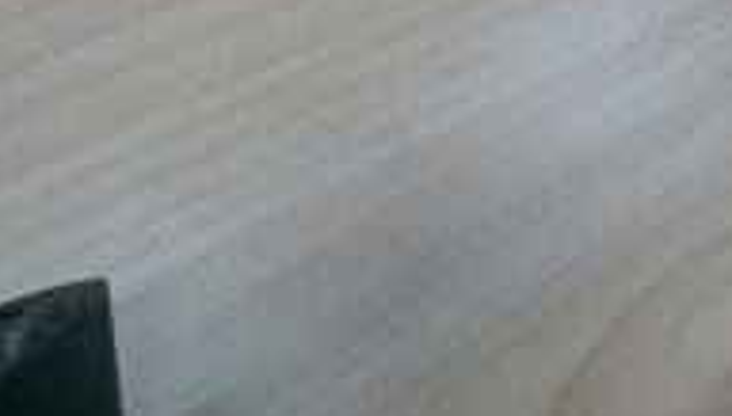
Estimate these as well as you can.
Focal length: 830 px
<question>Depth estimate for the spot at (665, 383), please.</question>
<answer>0.105 meters.</answer>
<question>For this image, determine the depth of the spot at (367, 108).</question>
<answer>0.129 meters.</answer>
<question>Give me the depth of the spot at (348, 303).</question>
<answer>0.113 meters.</answer>
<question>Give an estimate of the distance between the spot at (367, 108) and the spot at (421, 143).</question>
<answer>0.010 meters.</answer>
